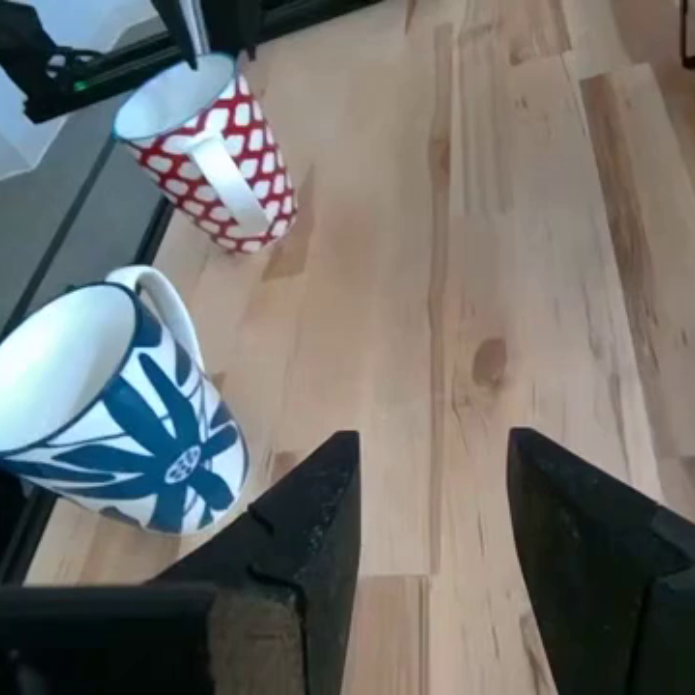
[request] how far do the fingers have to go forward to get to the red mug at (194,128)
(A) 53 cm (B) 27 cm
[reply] (B)
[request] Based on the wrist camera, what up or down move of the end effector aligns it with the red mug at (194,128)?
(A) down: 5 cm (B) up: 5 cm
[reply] (B)
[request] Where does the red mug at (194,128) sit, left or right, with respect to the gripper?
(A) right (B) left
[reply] (B)
